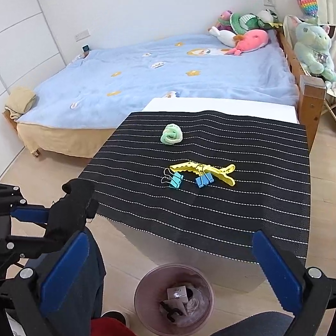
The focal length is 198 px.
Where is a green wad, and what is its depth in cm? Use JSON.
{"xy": [171, 134], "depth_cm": 36.5}
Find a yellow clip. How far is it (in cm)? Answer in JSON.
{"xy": [205, 168], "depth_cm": 30.2}
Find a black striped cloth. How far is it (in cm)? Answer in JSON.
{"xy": [233, 206], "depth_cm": 26.3}
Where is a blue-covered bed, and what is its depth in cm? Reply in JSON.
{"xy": [169, 75], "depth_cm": 84.8}
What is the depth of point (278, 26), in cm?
86.1
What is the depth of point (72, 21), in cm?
145.8
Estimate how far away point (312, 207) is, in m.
0.679
